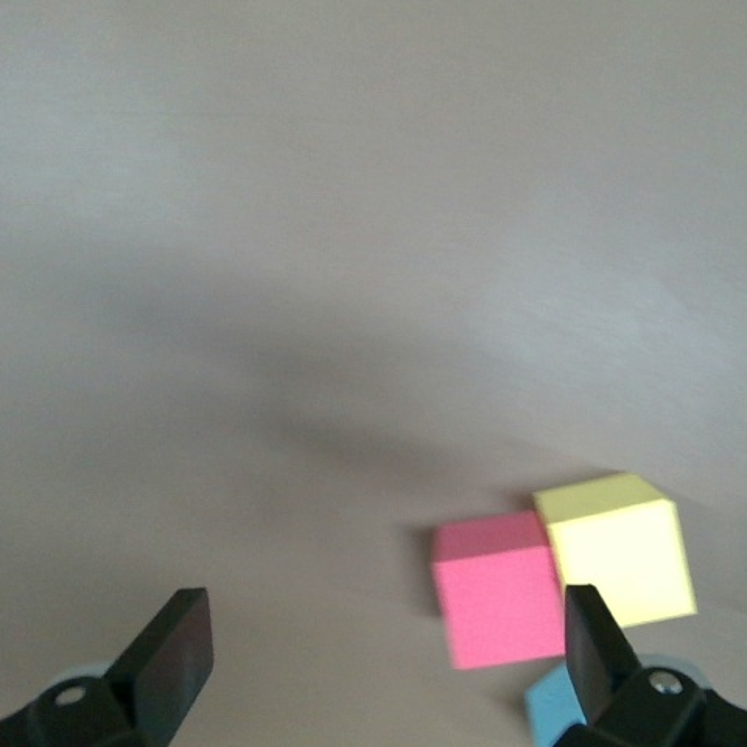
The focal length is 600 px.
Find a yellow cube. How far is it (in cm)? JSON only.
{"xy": [617, 548], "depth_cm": 30.4}
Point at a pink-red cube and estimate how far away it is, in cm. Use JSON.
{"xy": [498, 587], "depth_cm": 31.1}
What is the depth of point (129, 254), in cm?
36.5
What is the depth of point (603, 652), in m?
0.116
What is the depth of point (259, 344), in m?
0.366
